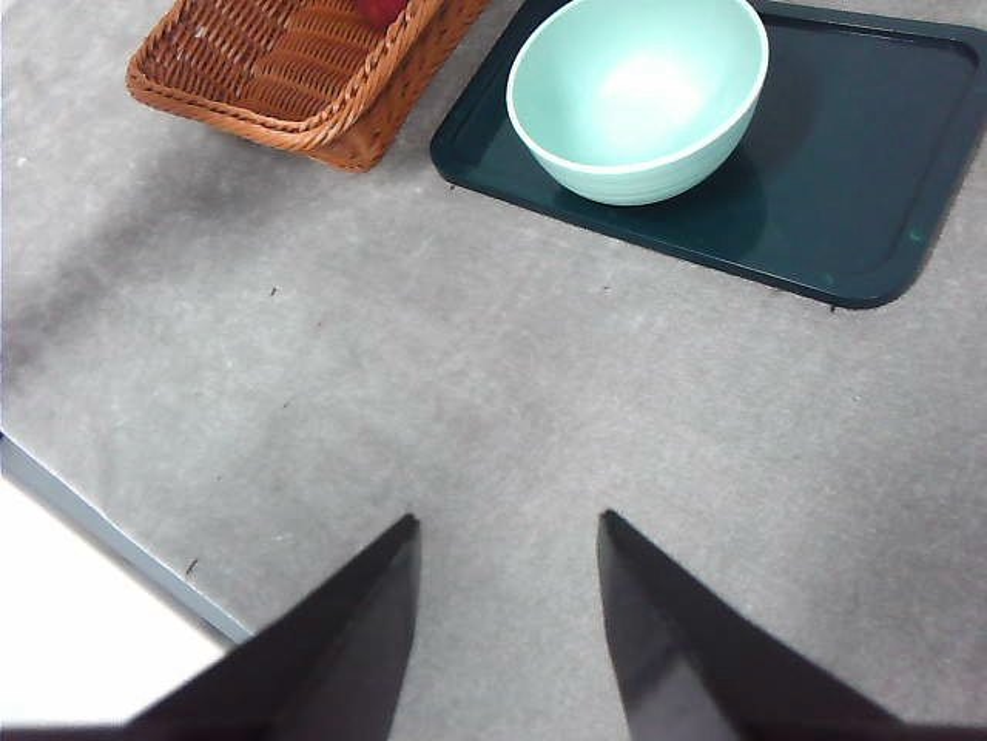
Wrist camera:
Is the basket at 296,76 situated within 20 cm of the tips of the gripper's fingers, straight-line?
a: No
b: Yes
a
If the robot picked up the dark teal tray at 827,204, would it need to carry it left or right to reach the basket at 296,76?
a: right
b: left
b
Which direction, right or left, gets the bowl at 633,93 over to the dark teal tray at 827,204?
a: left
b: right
b
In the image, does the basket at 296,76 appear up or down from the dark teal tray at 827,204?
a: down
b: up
b
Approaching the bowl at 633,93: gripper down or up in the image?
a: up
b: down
a
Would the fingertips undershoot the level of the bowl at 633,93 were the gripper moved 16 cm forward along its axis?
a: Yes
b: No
a
